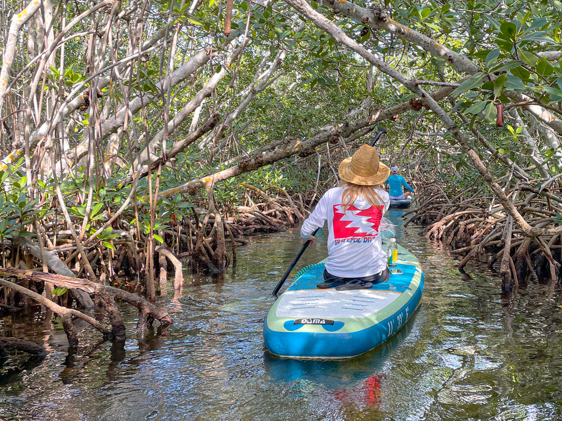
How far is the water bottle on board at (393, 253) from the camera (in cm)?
552.0
